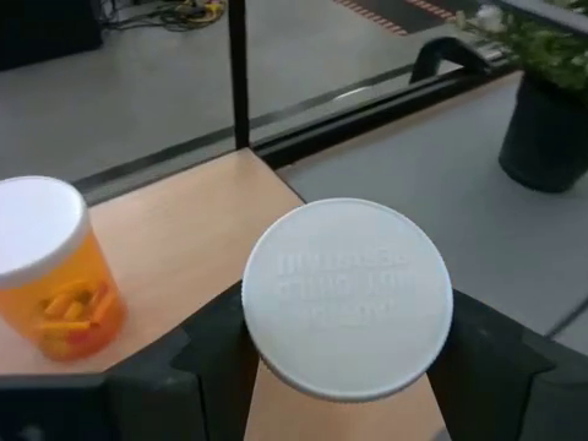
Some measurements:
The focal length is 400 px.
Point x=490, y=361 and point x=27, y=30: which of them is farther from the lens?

Point x=27, y=30.

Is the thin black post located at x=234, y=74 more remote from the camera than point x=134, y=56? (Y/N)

N.

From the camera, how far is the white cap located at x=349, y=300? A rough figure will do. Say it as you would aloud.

Seven centimetres.

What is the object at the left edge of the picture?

An orange pill bottle

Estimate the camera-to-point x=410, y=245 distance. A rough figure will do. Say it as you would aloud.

Eight centimetres.

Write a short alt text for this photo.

A black gripper holds a white-capped container over a table, with a pill bottle to the left and a potted plant in the background.

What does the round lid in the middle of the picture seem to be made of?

White plastic

